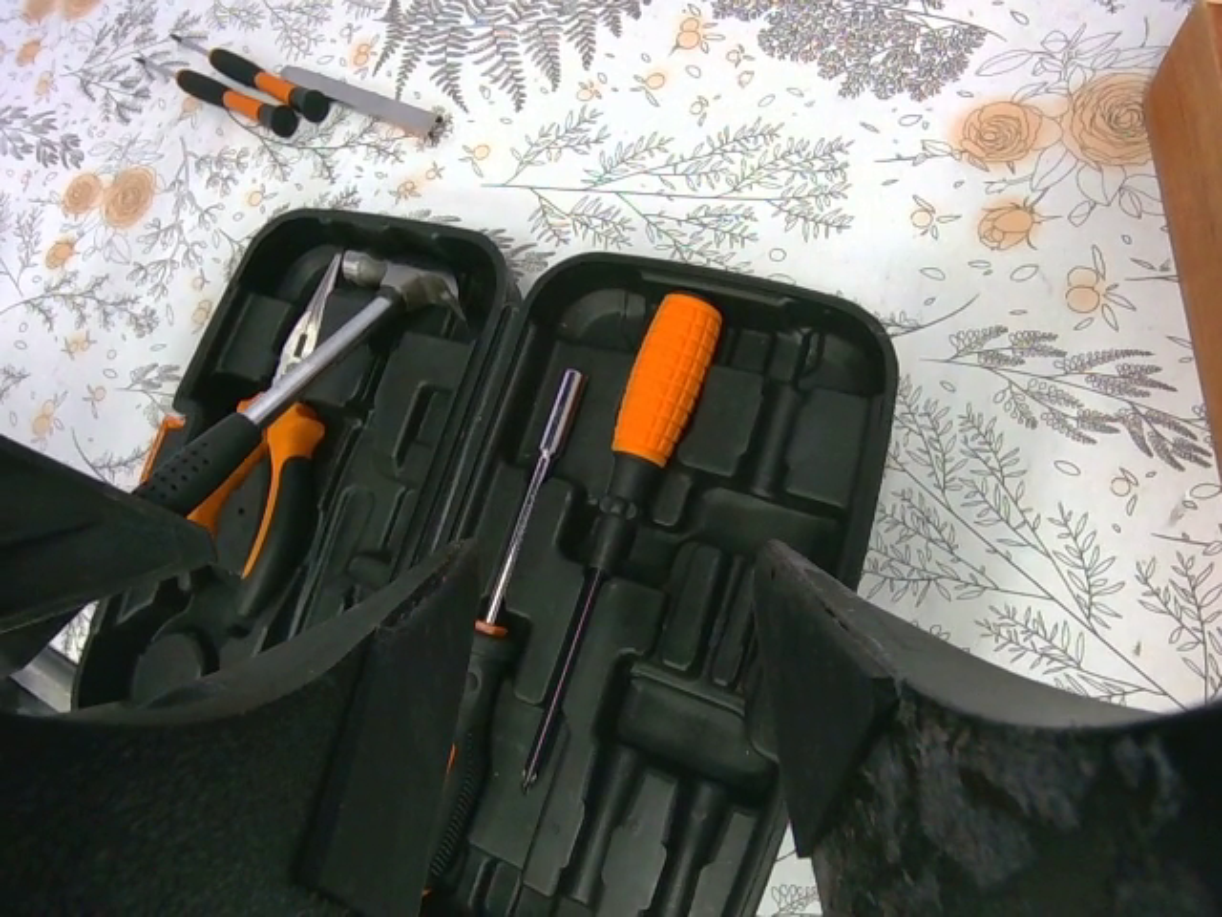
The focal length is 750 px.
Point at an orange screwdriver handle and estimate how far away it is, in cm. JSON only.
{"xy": [680, 339], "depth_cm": 27.0}
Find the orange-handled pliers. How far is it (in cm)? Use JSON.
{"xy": [291, 440], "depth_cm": 32.1}
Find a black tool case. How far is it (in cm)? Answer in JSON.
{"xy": [652, 812], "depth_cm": 24.2}
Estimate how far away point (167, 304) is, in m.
0.399
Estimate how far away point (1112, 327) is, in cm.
25.5
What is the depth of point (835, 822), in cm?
9.5
